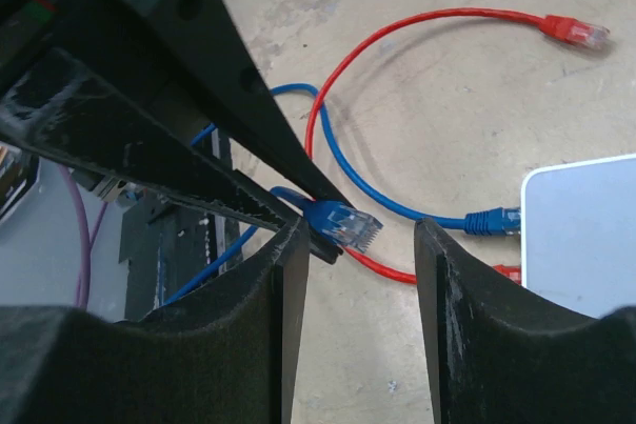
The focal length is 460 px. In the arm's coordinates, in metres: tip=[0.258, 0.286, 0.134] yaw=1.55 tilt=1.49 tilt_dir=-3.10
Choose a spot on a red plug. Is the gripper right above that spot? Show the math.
Red plug: at (573, 32)
Going straight down, the gripper lands at: (494, 348)
Error right in the image ≈ 0.087 m
Error up in the image ≈ 0.157 m
Image right, in the arm's axes = (cos(yaw), sin(yaw)) = (cos(1.55), sin(1.55)) = (0.021, 1.000)
Image up, in the arm's axes = (-sin(yaw), cos(yaw)) = (-1.000, 0.021)
Move = error right · image right + error up · image up = 0.087 · (0.021, 1.000) + 0.157 · (-1.000, 0.021) = (-0.155, 0.090) m
Goal = tip + move = (0.258, 0.286) + (-0.155, 0.090) = (0.103, 0.376) m
Distance to move = √((-0.155)² + 0.090²) = 0.179 m
Lined up (within 0.02 m)? 0.179 ≥ 0.02, so no
